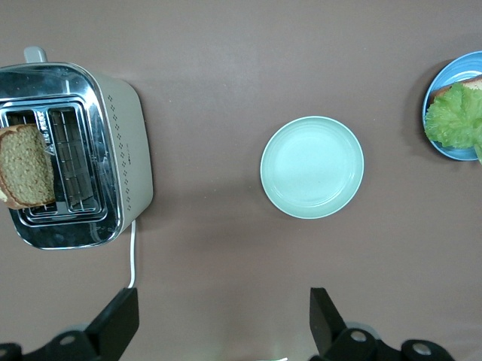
Q: Let me know if the slice @ (25, 165) or the plate @ (312, 159) is nearer to the fingertips.
A: The slice
Q: Measure the gap from the fingertips to the toaster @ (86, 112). Answer in inches.
A: 12.5 inches
